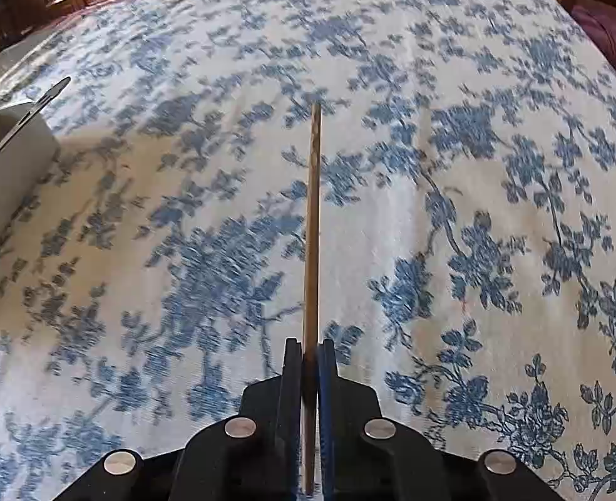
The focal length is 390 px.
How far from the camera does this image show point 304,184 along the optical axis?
0.227 m

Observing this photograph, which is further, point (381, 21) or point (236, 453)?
point (381, 21)

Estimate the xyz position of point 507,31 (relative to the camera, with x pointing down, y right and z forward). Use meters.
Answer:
(-0.251, 0.227, 0.346)

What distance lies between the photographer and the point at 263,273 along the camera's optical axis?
0.194 metres

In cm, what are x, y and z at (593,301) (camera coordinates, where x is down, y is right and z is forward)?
(2.6, 14.8, 15.8)

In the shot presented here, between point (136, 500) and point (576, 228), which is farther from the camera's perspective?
point (576, 228)

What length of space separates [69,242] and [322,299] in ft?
0.581

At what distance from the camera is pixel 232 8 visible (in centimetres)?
45.3

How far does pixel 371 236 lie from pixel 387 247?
1.1cm

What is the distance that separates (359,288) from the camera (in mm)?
182

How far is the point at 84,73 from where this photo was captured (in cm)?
40.3

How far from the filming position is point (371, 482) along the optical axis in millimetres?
61

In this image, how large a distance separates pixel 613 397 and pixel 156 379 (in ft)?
0.716

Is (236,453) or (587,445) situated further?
(587,445)

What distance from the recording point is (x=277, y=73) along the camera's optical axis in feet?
1.029

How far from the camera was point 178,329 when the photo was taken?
180 millimetres

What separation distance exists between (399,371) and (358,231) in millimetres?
78
